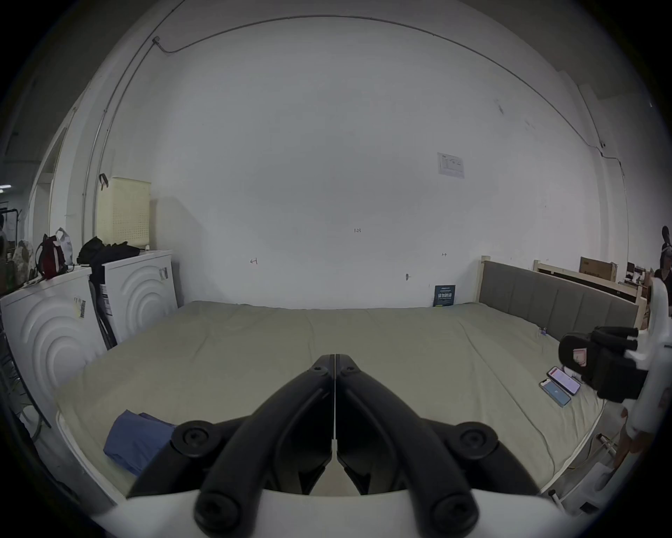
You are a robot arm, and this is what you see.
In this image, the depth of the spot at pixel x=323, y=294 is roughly 1.23 m.
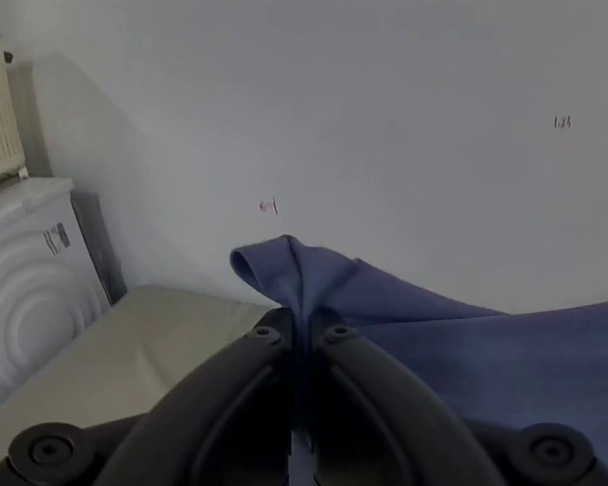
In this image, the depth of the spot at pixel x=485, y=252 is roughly 0.71 m.
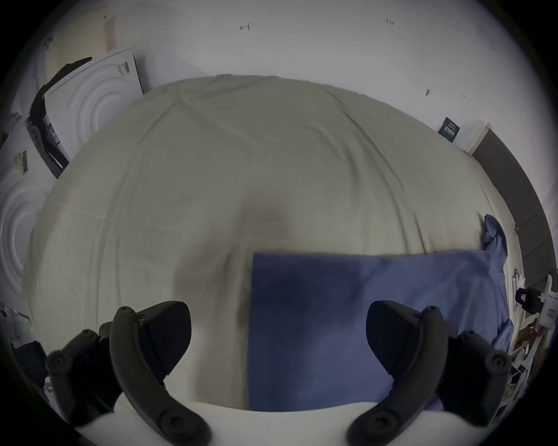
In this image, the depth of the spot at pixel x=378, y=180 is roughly 0.21 m.
